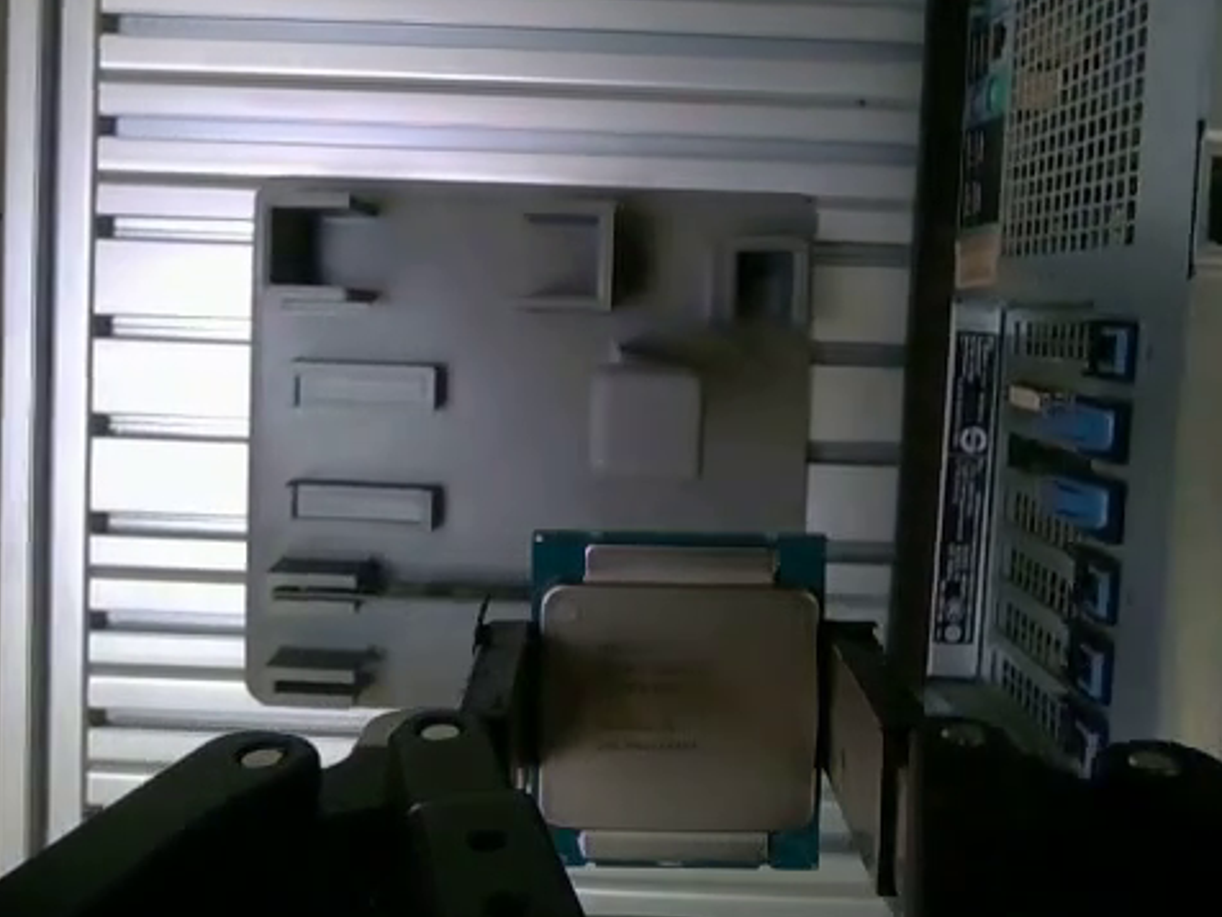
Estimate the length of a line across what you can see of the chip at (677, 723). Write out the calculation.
True span ≈ 3.8 cm
Edges: (676, 832), (680, 585)
Apparent span = √((680 - 676)² + (832 - 585)²) = 247 px
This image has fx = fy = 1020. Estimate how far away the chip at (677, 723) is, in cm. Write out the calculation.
Distance from the camera = focal length × true span / apparent span = 1020 × 3.8 / 247 = 15.7 cm
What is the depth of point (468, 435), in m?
0.396
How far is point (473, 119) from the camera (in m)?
0.398
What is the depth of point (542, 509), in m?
0.398
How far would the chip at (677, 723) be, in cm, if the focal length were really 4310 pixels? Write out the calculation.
Distance from the camera = focal length × true span / apparent span = 4310 × 3.8 / 247 = 66.3 cm
